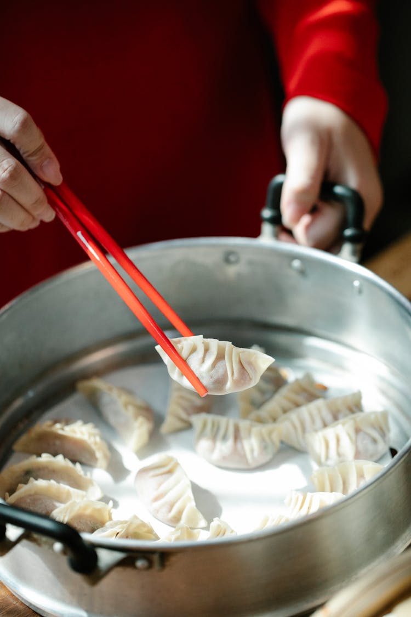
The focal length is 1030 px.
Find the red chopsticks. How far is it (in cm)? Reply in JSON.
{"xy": [95, 253], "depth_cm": 71.8}
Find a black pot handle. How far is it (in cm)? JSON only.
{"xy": [325, 195], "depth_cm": 85.0}
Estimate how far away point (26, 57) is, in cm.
86.7
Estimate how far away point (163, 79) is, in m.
0.95
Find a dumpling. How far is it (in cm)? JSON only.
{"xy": [217, 364], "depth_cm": 69.9}
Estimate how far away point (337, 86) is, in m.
0.88
